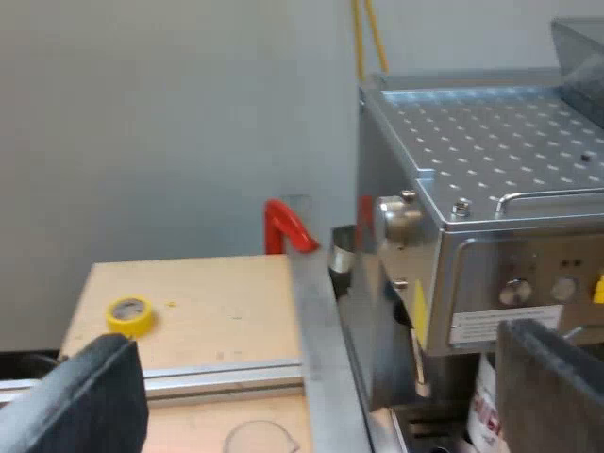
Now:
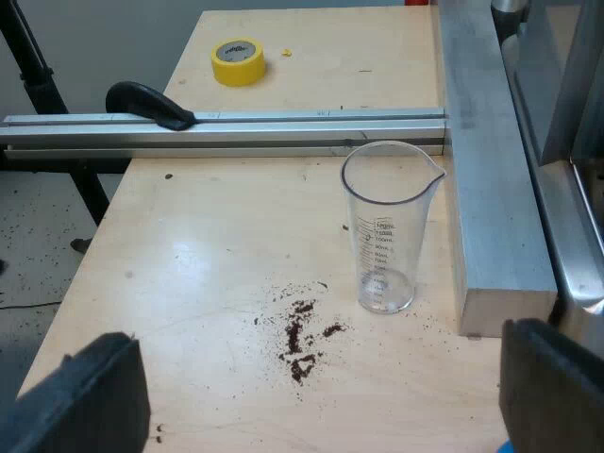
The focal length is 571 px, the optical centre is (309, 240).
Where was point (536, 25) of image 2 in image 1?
[356, 304]
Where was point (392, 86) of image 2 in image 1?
[259, 331]
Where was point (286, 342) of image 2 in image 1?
out of view
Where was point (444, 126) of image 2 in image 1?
[301, 374]
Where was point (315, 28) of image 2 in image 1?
[194, 278]
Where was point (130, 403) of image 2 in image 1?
on the gripper
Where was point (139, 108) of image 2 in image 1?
[44, 375]
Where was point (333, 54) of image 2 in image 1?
[210, 302]
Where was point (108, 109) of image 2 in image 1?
[14, 376]
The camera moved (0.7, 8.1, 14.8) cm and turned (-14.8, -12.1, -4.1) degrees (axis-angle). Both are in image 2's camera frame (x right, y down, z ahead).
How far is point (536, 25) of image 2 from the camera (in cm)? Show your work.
Same point in image 1: (356, 304)
Lens distortion: small
Corrected for the turn = (356, 304) rotated by (14.8, 12.1, 4.1) degrees = (483, 163)
Disparity in y = 163 - 25 = 138 px
Pixels from centre = 163 - 240 = -77 px
Depth = (focal length * move down - pixels from centre * move ahead) / disparity = (571 * 8.1 - (-77) * 14.8) / 138 = (4625.1 - (-1139.6)) / 138 = 5764.7 / 138 = 41.8 cm
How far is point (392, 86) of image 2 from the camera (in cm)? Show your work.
Same point in image 1: (259, 331)
Lens distortion: small
Corrected for the turn = (259, 331) rotated by (14.8, 12.1, 4.1) degrees = (380, 183)
Disparity in y = 183 - 86 = 97 px
Pixels from centre = 183 - 240 = -57 px
Depth = (focal length * move down - pixels from centre * move ahead) / disparity = (571 * 8.1 - (-57) * 14.8) / 97 = (4625.1 - (-843.6)) / 97 = 5468.7 / 97 = 56.4 cm
